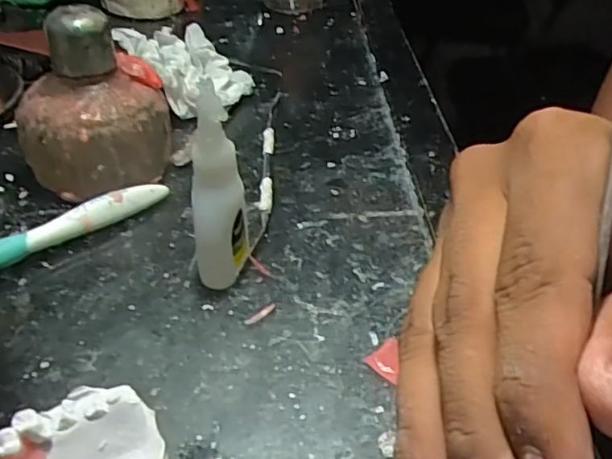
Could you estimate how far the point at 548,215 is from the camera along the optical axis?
139 mm

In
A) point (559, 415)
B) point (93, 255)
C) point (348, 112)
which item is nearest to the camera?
point (559, 415)

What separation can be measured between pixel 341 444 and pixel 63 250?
0.16 m

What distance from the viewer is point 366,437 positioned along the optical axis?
0.20 m

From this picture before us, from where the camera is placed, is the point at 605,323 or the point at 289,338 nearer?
the point at 605,323

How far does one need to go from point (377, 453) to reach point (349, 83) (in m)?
0.29

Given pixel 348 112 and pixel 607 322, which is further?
pixel 348 112

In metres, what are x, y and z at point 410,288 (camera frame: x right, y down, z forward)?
(0.046, 0.026, 0.261)

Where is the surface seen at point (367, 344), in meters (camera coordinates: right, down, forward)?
(0.025, 0.046, 0.238)

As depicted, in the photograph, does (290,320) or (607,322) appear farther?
(290,320)

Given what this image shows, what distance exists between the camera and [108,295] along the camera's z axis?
256 mm

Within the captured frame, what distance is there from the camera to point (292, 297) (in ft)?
0.84

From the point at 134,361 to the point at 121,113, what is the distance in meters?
0.13

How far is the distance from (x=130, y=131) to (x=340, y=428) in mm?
177

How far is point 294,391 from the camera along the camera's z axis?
218 millimetres

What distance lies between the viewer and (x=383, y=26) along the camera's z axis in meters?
0.53

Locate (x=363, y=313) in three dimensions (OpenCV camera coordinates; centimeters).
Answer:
(2.4, 3.5, 25.0)

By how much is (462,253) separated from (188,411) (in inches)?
4.60

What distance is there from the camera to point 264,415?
0.690 feet

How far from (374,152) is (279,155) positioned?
56 mm

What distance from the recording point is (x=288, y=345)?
236mm

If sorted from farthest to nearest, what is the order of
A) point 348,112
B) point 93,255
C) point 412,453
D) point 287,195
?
point 348,112 → point 287,195 → point 93,255 → point 412,453

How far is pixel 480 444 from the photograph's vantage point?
127 millimetres
